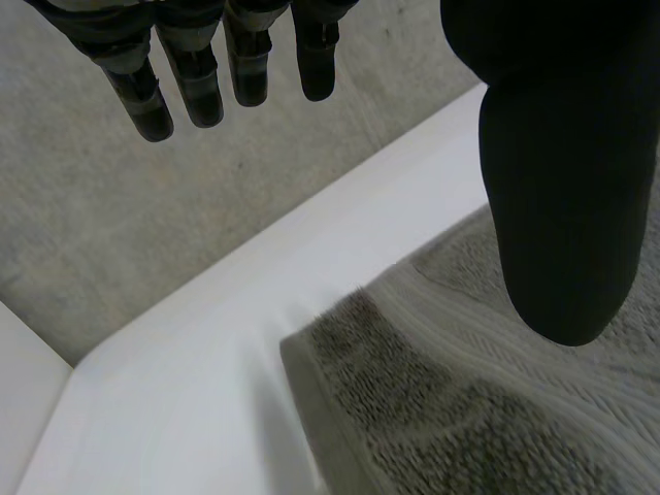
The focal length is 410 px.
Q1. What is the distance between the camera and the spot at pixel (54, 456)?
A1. 14.5 in

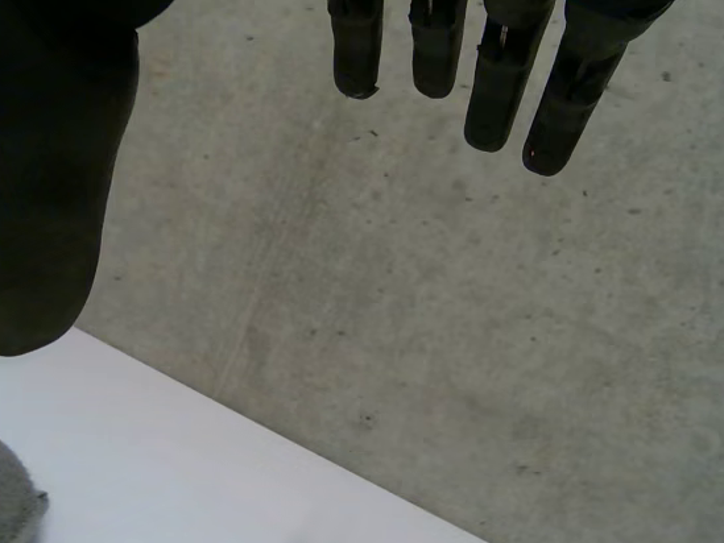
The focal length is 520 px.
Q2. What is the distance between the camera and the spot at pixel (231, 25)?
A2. 27.6 in

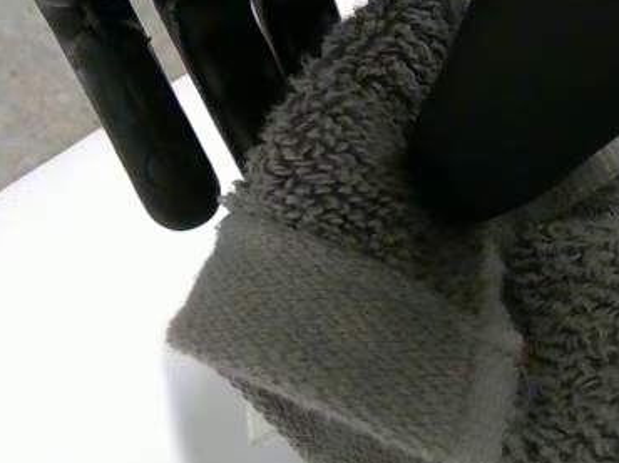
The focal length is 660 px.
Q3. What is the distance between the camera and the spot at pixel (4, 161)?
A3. 21.0 in

